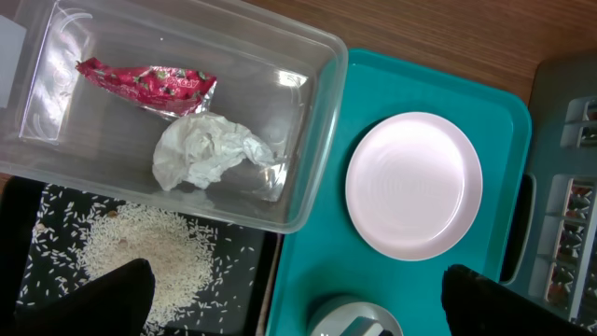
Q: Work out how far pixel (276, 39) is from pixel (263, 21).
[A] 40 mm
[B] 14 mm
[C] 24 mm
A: A
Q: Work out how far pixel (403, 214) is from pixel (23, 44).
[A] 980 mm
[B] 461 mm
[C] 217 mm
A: B
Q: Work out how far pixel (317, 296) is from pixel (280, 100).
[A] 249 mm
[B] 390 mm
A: A
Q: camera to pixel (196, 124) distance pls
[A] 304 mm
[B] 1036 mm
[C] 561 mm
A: A
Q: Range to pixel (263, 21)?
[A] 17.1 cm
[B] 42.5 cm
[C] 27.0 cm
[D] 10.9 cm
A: C
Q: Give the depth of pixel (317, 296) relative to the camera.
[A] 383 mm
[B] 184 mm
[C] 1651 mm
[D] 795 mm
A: A
